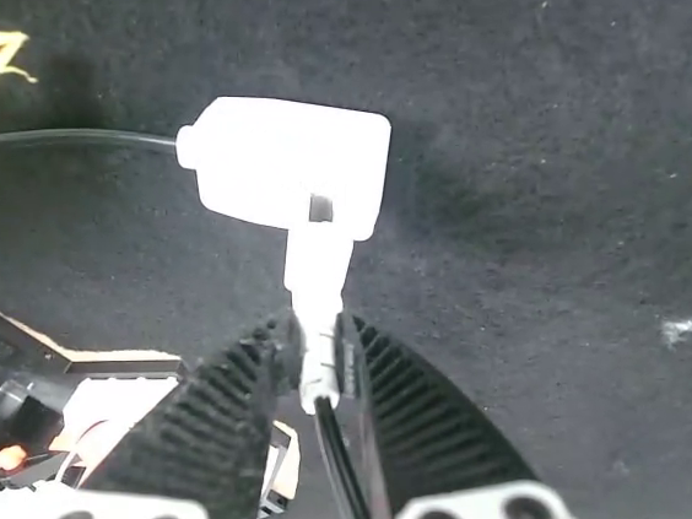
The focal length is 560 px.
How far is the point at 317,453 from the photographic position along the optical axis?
259 millimetres

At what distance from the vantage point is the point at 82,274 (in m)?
0.208

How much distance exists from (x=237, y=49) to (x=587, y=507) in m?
0.235

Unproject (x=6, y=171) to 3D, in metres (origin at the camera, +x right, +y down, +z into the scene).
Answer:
(-0.110, -0.029, 0.182)

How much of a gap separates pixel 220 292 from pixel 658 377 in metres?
0.153

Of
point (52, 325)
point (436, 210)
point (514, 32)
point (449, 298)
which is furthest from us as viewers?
point (52, 325)

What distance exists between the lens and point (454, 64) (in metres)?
0.132

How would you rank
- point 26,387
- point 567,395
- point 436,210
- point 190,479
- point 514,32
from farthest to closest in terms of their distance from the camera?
1. point 26,387
2. point 567,395
3. point 436,210
4. point 514,32
5. point 190,479

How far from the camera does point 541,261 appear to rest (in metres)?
0.165

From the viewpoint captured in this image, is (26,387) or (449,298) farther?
(26,387)

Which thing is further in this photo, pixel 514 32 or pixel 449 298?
pixel 449 298

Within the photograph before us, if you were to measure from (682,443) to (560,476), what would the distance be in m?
0.050

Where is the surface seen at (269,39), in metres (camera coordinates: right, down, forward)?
(-0.019, -0.054, 0.137)

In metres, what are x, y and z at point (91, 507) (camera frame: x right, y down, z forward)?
(-0.035, 0.034, 0.077)

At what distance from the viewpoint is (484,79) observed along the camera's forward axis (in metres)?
0.133

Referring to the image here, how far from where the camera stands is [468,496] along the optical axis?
7.9cm

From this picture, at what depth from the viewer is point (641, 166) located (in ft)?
0.460

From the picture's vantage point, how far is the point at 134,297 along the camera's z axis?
0.695 feet

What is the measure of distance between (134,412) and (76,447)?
0.087ft

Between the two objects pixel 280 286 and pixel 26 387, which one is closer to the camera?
pixel 280 286

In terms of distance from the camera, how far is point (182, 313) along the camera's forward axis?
0.213 meters

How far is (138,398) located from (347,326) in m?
0.153

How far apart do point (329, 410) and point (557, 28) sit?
99 mm
